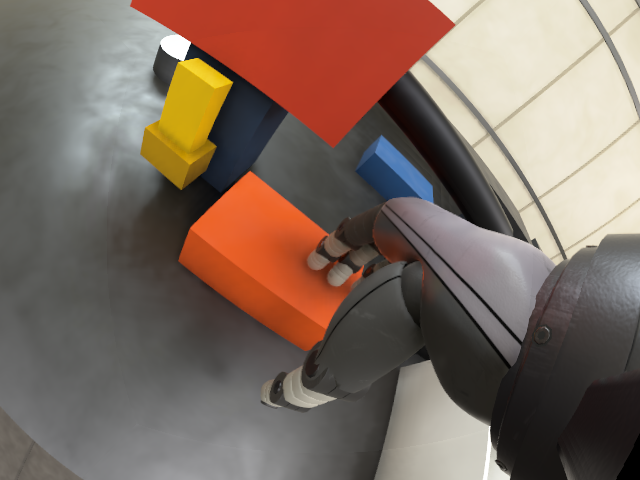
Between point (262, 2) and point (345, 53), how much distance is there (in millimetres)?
63

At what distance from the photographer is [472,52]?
1.231m

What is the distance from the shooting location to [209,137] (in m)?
0.213

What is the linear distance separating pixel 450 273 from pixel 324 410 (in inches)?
7.79

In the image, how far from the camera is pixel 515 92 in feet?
4.179

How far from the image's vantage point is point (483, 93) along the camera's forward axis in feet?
4.510

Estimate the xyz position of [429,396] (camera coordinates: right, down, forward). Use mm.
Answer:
(104, 149, 215)

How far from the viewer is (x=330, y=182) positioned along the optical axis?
0.370 meters

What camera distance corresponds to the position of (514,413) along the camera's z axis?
32 mm

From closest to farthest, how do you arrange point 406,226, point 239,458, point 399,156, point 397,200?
point 406,226, point 397,200, point 239,458, point 399,156

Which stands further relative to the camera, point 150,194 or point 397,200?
point 150,194

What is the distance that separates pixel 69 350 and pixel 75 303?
1.30 inches

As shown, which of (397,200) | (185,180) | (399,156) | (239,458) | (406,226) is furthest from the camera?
(399,156)

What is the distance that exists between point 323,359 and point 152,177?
0.220 meters

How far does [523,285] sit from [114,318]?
0.211 meters

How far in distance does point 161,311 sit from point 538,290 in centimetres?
20.6

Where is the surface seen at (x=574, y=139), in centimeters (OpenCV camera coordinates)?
(183.7, -72.5, 125.0)

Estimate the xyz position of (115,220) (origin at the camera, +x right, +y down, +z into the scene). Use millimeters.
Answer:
(-163, -15, 173)

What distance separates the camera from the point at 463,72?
52.76 inches

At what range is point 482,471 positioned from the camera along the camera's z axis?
0.391ft

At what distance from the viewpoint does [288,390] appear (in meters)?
0.103

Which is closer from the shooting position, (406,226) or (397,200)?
(406,226)

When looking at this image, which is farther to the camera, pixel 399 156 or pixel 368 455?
pixel 399 156
